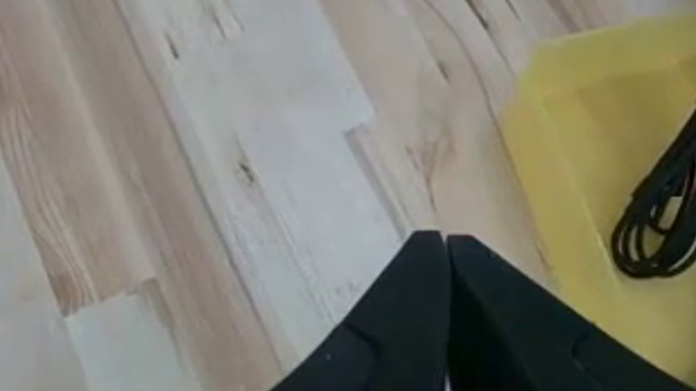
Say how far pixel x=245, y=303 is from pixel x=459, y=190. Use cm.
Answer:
12.2 cm
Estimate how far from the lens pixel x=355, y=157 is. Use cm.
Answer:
37.6 cm
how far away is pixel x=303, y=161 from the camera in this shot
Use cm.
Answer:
37.2 cm
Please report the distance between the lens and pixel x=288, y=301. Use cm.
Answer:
35.3 cm
